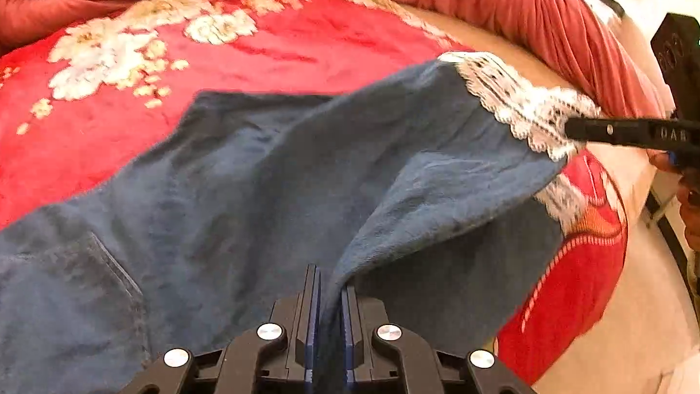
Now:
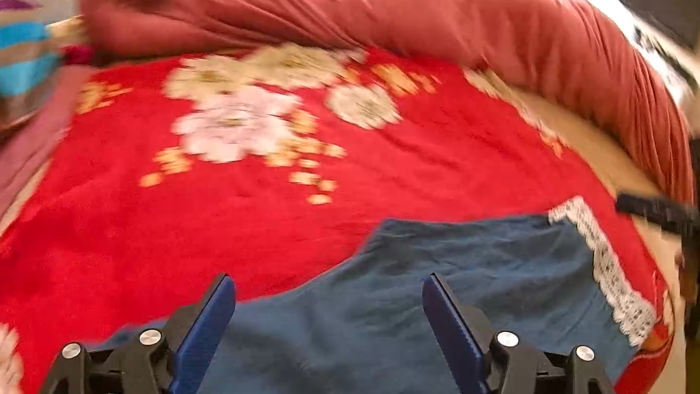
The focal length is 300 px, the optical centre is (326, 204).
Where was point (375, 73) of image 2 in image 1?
[242, 2]
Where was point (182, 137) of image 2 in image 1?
[54, 89]
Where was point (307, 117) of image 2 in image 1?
[159, 45]
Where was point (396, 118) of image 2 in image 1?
[252, 31]
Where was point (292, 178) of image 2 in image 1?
[134, 93]
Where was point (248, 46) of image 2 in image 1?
[126, 6]
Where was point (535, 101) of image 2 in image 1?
[426, 14]
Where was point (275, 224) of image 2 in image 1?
[109, 132]
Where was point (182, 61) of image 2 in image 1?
[65, 31]
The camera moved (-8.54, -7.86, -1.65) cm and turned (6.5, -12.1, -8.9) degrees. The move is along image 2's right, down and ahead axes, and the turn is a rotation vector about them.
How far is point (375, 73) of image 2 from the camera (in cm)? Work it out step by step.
Match in image 1: (242, 2)
Lens distortion: too large to triangulate
Depth ≈ 48.5 cm
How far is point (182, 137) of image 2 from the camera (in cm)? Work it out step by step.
Match in image 1: (54, 89)
Lens distortion: too large to triangulate
Depth ≈ 33.4 cm
